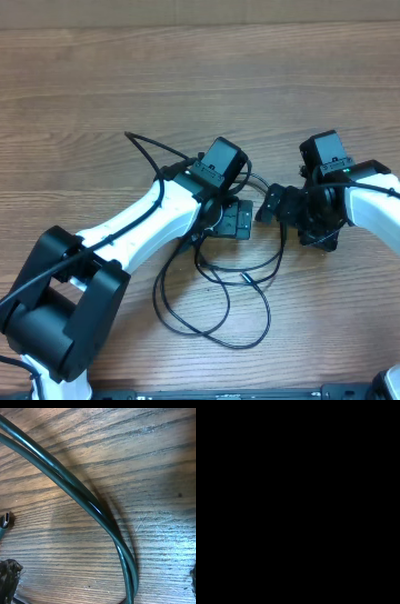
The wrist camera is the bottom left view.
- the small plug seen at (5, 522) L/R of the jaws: Left
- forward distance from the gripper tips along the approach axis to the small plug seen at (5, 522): 0.04 meters
